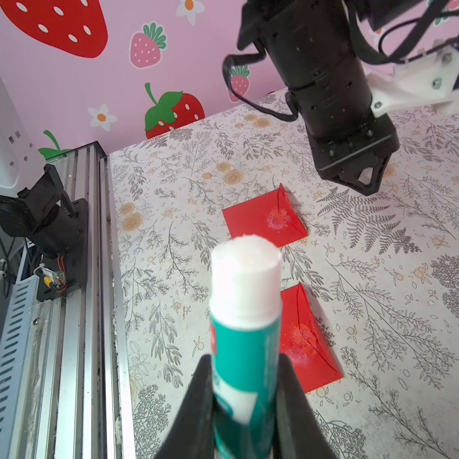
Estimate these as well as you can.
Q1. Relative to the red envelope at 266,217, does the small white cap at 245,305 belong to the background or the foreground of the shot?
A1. The foreground.

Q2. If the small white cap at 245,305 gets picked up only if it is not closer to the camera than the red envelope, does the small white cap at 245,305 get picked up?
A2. No.

